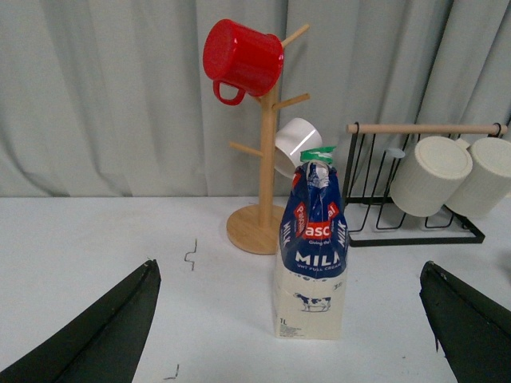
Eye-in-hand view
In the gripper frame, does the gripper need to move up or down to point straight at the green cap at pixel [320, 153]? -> down
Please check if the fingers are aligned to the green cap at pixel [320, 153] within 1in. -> no
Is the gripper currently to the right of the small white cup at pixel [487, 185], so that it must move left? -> no
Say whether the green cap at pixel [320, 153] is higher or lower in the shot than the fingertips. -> higher
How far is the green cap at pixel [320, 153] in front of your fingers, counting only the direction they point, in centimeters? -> 19.2cm
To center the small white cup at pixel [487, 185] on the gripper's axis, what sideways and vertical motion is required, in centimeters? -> 30.3cm right and 12.9cm down
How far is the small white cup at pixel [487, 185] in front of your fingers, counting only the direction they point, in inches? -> 11.7in
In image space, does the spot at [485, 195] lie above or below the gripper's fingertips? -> above
